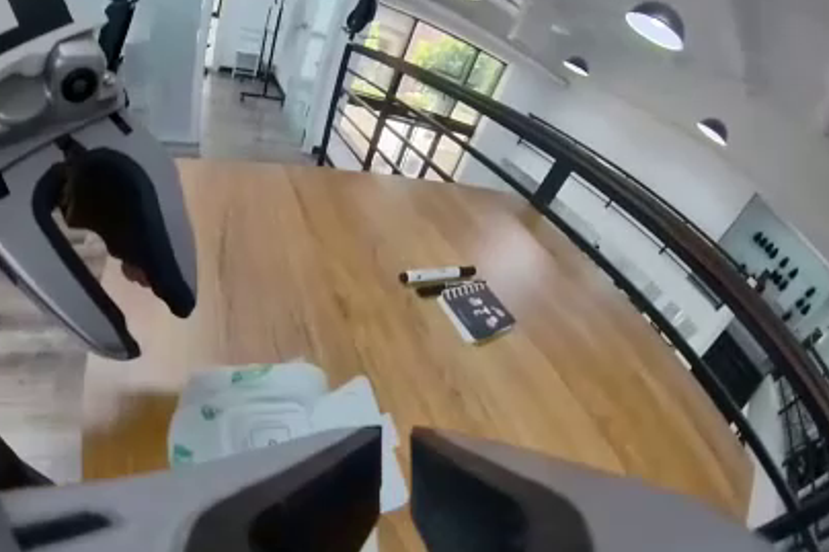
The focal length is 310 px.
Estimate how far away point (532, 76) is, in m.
4.988
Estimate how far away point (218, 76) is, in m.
3.499
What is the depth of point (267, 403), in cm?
21.3
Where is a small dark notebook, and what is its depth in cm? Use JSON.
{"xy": [475, 308], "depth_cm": 42.6}
